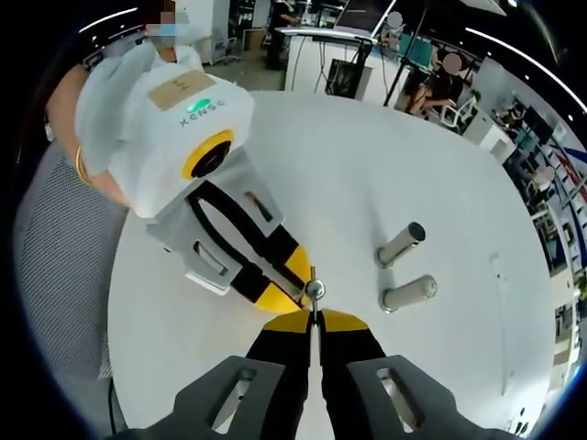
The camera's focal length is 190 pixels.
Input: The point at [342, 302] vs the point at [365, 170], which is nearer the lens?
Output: The point at [342, 302].
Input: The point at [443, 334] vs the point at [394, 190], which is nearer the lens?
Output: The point at [443, 334].
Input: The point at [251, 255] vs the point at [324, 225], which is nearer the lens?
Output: The point at [251, 255].
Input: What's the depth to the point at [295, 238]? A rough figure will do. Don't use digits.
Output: Twenty centimetres.
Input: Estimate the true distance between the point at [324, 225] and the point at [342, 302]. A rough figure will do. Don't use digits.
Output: Nine centimetres.
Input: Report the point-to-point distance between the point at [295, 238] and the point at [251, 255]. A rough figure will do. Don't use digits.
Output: Five centimetres.
